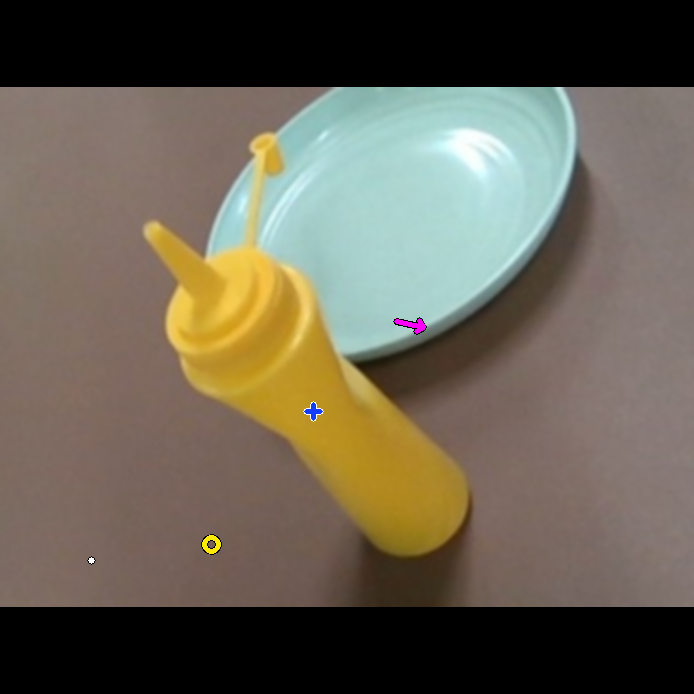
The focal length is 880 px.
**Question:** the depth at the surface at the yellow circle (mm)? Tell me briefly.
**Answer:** 395 mm or so.

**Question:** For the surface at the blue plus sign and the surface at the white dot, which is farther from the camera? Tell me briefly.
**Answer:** The surface at the white dot is further.

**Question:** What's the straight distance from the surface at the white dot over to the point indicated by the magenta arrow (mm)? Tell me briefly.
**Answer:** It's about 203 mm.

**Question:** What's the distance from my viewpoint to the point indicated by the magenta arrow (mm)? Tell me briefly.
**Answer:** Close to 373 mm.

